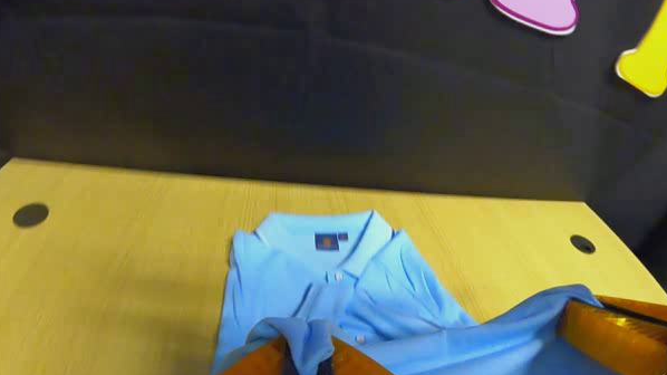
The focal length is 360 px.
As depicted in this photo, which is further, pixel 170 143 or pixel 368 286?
pixel 170 143

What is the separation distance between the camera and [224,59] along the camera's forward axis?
327 mm

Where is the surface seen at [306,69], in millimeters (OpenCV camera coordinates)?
(-27, -136, 349)

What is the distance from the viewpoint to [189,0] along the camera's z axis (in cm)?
26.9

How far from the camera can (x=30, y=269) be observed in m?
0.273

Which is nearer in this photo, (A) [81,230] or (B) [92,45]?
(B) [92,45]

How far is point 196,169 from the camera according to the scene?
1.470 feet

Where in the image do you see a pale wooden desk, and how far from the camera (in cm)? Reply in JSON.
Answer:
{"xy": [90, 307], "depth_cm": 26.6}

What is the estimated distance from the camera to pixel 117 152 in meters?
0.407

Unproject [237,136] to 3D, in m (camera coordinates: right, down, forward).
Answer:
(-0.113, -0.068, 0.411)

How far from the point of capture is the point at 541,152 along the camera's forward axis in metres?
0.483

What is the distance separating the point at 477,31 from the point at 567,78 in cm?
16.8

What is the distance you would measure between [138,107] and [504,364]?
0.425 m

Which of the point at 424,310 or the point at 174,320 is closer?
the point at 174,320

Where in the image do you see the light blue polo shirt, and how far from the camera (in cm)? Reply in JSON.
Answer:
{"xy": [369, 307], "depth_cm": 32.6}

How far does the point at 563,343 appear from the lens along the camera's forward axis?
0.160 metres

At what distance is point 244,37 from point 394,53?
151 mm

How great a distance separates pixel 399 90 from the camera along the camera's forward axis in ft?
1.252

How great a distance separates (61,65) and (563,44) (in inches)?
23.18
